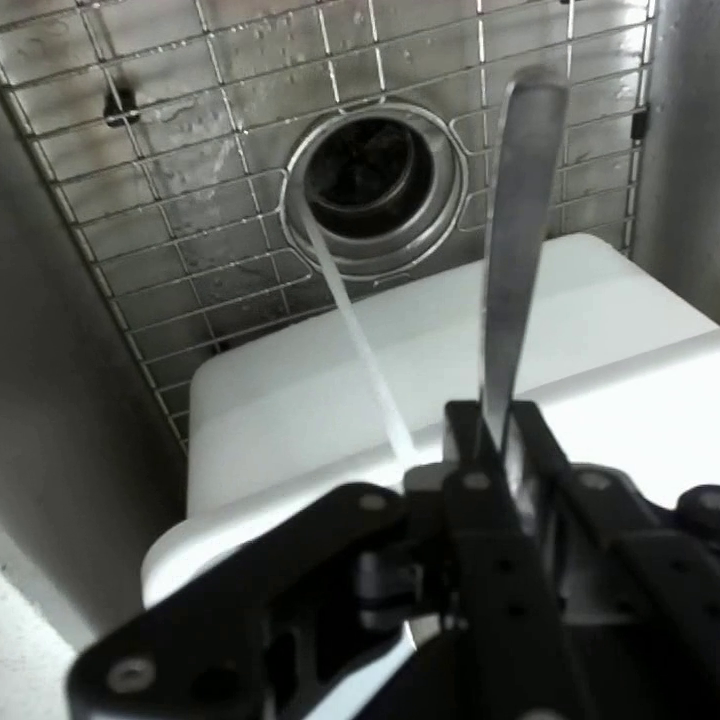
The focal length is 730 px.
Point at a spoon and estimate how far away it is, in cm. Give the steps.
Position in the image: (519, 230)
Edges: (487, 254), (538, 262)
Span in the image = √((538 - 487)² + (262 - 254)²) = 52 px
Actual span ≈ 1.1 cm
Depth = focal length × actual span / span in the image = 730 × 1.1 / 52 = 15.4 cm
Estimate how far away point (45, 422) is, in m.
0.344
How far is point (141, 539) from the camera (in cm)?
43.2
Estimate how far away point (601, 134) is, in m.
0.474
